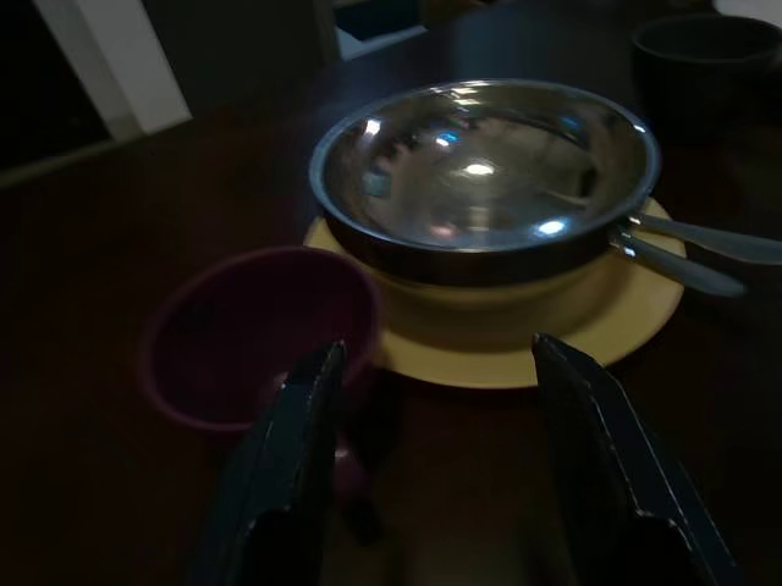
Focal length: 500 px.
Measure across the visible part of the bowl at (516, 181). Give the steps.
Real span ≈ 15.9 cm
Opposite edges: (315, 191), (656, 175)
Span in pixels = √((656 − 315)² + (191 − 175)²) = 341 px
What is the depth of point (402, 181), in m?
0.293
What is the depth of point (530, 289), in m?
0.216
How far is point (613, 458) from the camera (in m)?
0.071
